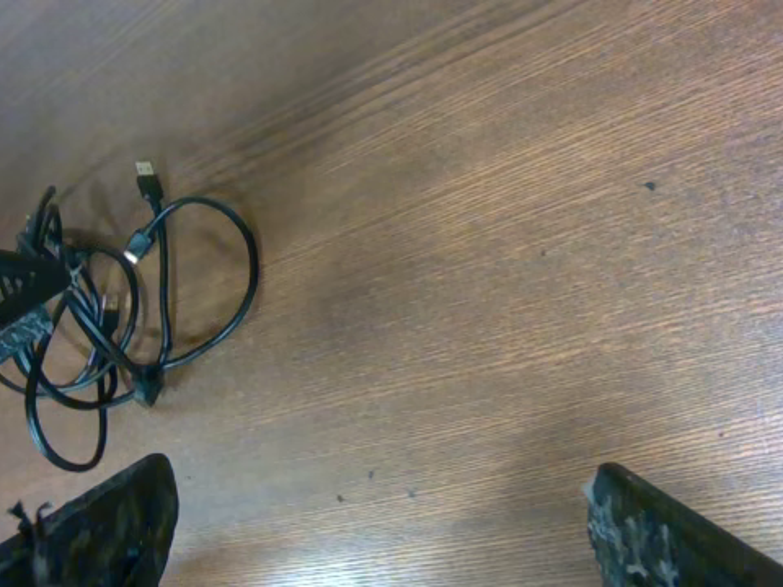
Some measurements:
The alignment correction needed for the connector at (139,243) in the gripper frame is 20 centimetres to the left and 7 centimetres down.
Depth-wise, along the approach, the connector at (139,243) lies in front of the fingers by 33 centimetres.
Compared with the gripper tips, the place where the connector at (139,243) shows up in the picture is higher.
